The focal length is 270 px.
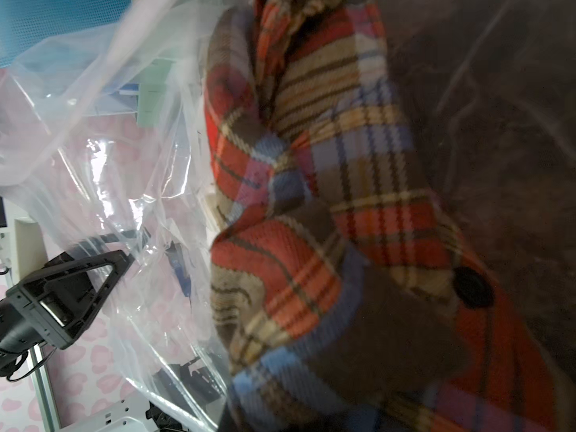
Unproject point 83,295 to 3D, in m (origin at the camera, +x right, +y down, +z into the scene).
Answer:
(-0.177, 0.064, 0.209)

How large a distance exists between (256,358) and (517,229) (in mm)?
117

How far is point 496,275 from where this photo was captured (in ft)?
0.419

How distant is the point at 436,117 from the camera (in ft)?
0.453

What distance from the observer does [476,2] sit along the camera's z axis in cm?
12.0

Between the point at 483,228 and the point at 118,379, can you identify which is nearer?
the point at 483,228

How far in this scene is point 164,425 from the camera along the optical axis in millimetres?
417

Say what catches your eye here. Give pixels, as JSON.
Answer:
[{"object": "red-orange plaid shirt", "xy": [311, 190]}]

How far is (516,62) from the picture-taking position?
0.113 metres

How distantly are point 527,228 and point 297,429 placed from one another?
11.4 cm

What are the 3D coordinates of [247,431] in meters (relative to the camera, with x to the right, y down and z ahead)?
(-0.010, 0.047, 0.060)

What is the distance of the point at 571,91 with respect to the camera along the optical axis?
103mm

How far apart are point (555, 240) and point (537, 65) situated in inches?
2.34

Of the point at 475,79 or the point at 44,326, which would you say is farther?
the point at 44,326

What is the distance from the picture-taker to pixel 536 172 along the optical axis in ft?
0.370

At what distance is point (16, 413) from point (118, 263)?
76.6cm

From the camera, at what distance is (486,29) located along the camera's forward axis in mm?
119

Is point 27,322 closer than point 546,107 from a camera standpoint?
No
